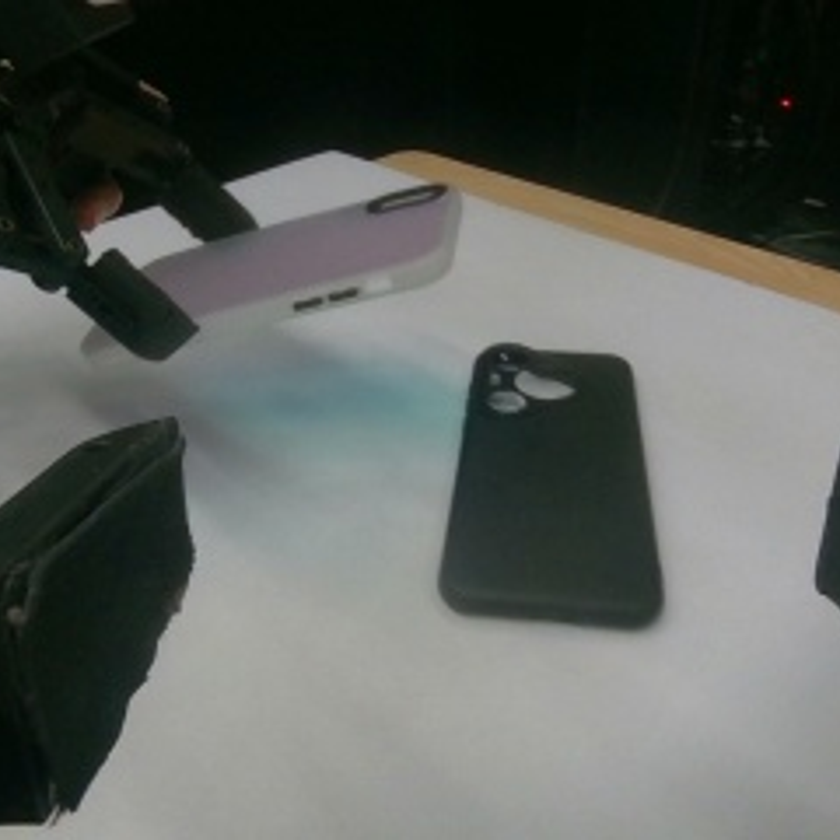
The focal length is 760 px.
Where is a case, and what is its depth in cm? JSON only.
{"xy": [544, 481], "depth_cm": 30.3}
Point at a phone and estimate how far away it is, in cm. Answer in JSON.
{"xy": [299, 271], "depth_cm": 27.1}
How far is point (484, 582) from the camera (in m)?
0.26
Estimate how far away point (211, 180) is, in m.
0.32
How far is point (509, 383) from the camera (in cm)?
35.7
